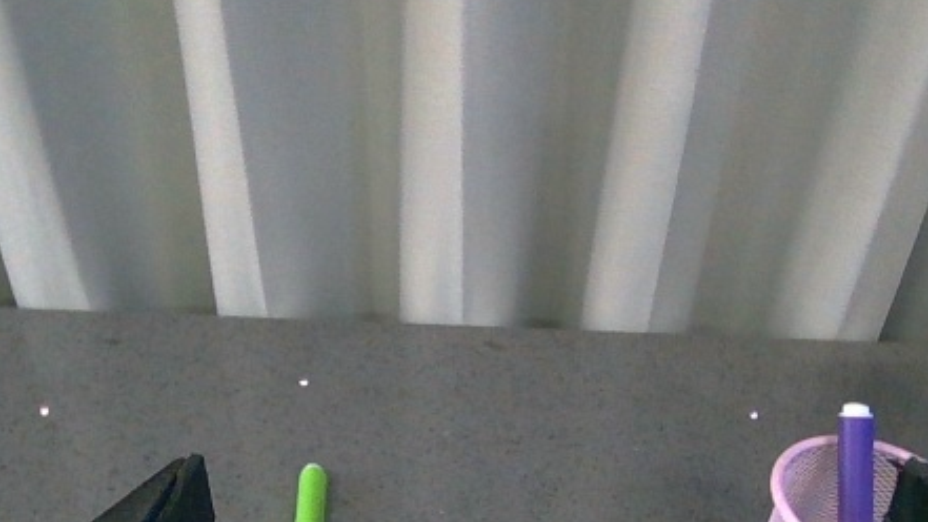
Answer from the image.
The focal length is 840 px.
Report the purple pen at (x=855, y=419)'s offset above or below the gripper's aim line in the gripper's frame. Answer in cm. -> You'd move 16.1 centimetres down.
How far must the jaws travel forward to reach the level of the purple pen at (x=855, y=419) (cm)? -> 22.9 centimetres from the fingertips.
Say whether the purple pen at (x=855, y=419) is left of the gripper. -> no
